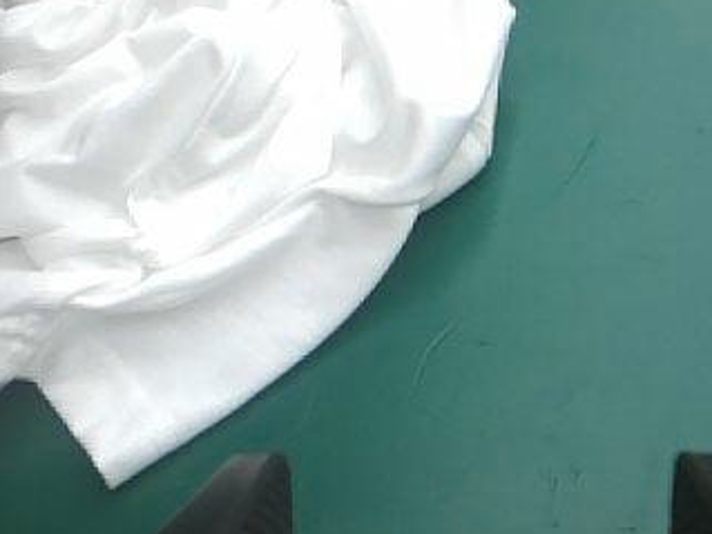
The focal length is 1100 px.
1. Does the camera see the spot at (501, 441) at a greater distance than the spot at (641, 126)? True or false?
false
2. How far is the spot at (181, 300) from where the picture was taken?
about 314 mm
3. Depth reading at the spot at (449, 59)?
about 351 mm
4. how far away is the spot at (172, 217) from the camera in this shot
about 337 mm
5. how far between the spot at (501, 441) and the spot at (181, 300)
about 98 mm
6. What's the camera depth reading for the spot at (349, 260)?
about 321 mm
